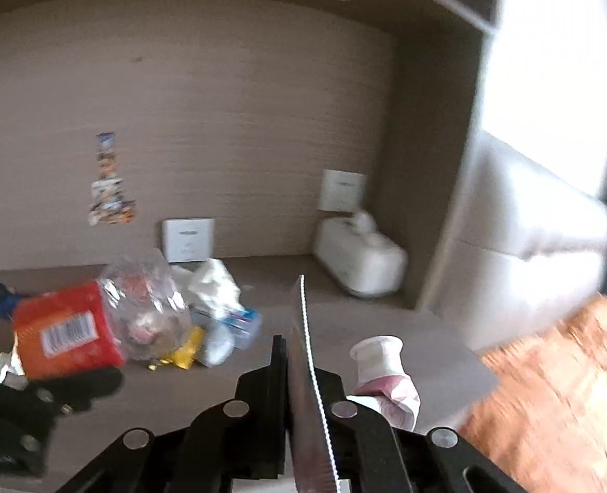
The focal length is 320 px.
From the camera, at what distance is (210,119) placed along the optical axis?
48.3 cm

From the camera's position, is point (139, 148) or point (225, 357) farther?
point (139, 148)

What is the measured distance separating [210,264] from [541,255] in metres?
0.960

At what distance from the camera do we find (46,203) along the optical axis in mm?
415

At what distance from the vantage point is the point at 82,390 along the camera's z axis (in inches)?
4.35

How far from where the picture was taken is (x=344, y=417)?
7.3cm

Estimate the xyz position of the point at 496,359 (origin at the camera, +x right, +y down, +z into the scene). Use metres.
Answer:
(0.537, 0.299, 0.717)

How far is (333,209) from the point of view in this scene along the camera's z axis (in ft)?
2.124

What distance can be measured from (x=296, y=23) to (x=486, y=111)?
0.347 m

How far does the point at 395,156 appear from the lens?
583mm

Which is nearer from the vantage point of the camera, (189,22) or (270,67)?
(189,22)

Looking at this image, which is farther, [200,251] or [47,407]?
[200,251]

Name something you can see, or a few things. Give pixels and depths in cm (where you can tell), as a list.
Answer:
- flat wrapper [309, 396]
- desk [421, 339]: 46.6 cm
- white cup [377, 355]
- orange bed [592, 396]

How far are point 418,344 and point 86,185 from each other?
60.3cm

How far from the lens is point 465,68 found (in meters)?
0.401

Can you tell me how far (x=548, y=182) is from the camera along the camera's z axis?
750 mm

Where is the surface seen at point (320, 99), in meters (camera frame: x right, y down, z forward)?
(0.034, -0.270, 0.539)

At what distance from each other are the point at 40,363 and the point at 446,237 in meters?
0.526
